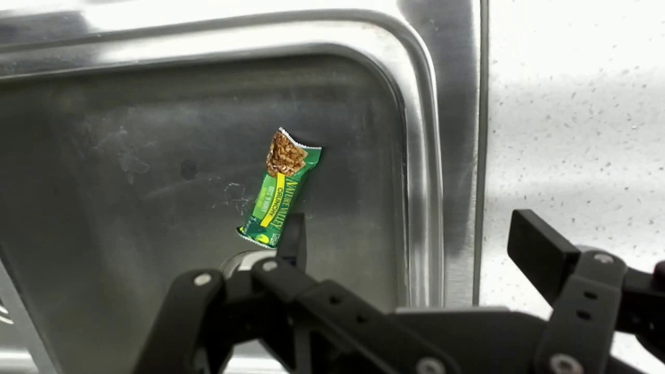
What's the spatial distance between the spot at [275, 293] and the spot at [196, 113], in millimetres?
Roughly 335mm.
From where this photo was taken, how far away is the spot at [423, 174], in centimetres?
Depth: 25.7cm.
